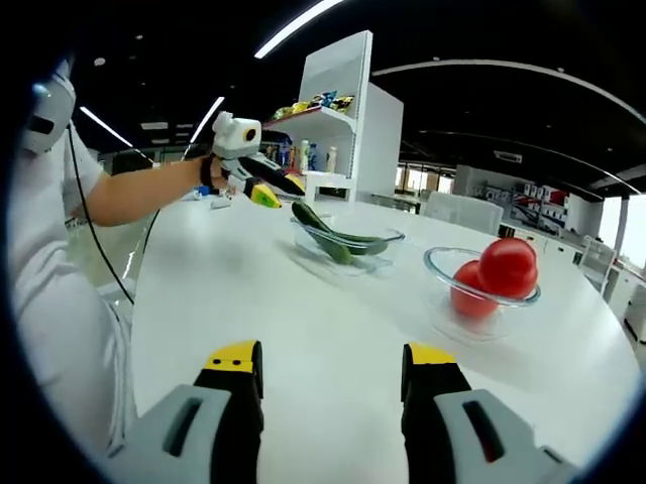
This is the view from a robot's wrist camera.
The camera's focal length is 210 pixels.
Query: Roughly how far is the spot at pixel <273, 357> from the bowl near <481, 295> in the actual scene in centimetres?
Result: 19.4 cm
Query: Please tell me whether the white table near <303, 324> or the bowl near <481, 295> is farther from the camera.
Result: the white table
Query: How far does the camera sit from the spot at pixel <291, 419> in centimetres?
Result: 10.1 cm
